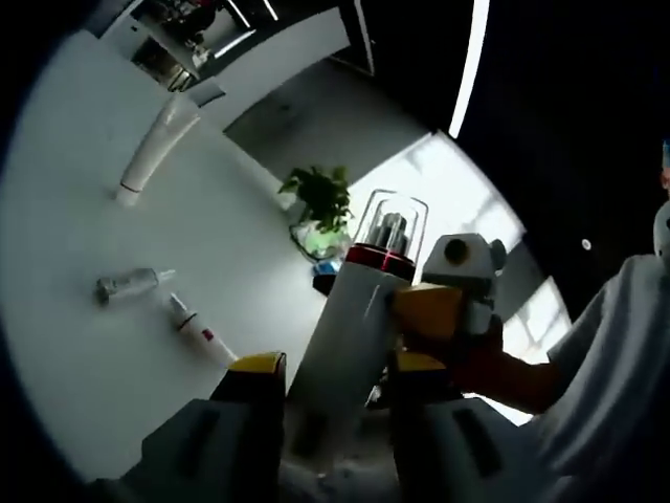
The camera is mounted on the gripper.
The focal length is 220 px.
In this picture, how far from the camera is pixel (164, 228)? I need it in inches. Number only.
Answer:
11.2
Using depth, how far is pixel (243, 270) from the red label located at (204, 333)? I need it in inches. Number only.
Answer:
9.3
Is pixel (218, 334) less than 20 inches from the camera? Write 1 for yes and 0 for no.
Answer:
1
